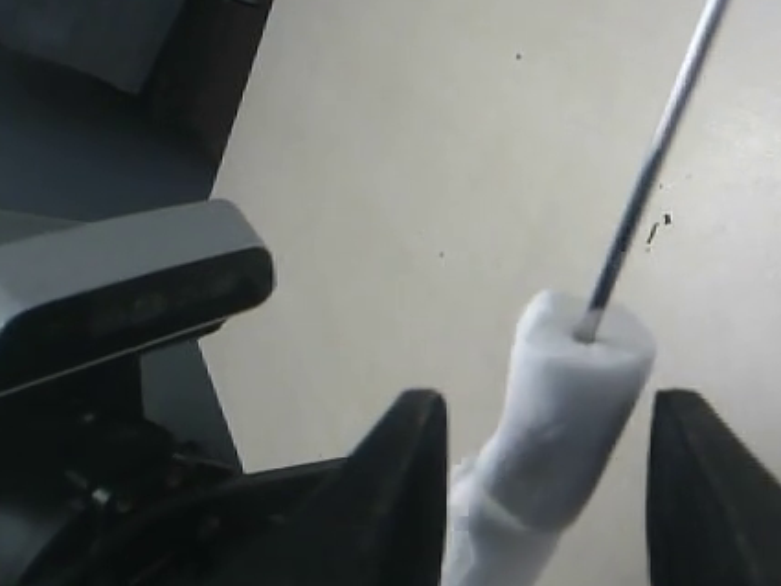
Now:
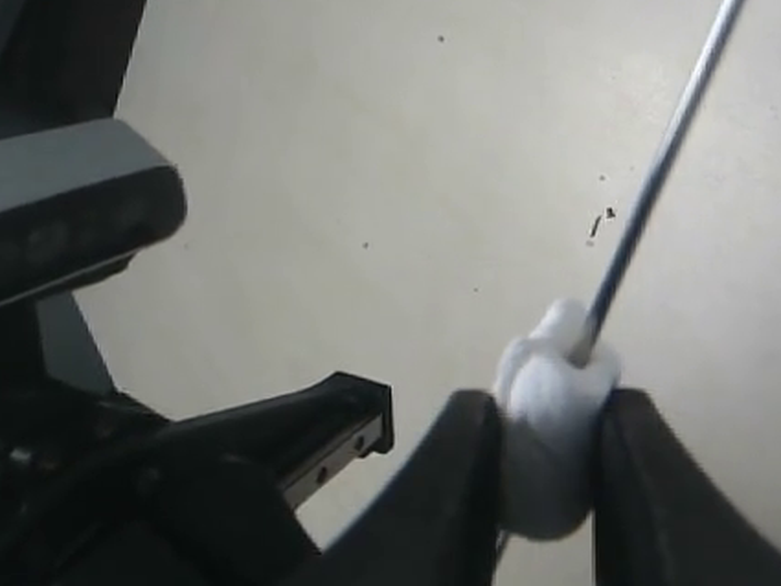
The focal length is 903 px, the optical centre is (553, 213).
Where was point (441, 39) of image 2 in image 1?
[519, 58]
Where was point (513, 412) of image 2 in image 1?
moved
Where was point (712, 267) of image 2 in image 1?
[762, 271]
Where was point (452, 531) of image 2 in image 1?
on the gripper
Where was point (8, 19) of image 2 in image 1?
[149, 55]
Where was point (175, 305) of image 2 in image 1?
[273, 313]
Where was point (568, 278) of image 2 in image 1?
[626, 283]
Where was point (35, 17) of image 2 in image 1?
[173, 54]
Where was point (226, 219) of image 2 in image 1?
[322, 232]
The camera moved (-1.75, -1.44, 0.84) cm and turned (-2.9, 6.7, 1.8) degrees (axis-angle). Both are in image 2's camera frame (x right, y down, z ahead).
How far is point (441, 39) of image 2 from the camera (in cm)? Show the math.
In image 1: (519, 58)
Lens distortion: small
With the camera's turn undone = (519, 58) rotated by (2.9, -6.7, -1.8) degrees = (406, 11)
Disparity in x = 406 − 441 = -35 px
Pixels from centre = 406 − 553 = -147 px
Depth = (focal length × move right − pixels from centre × move ahead) / disparity = (903 × (-1.75) − (-147) × 0.84) / (-35) = (-1580.25 − (-123.48)) / (-35) = -1456.77 / (-35) = 41.6 cm
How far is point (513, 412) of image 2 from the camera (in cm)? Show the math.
In image 1: it moved, so can't triangulate
Depth ≈ 11.3 cm
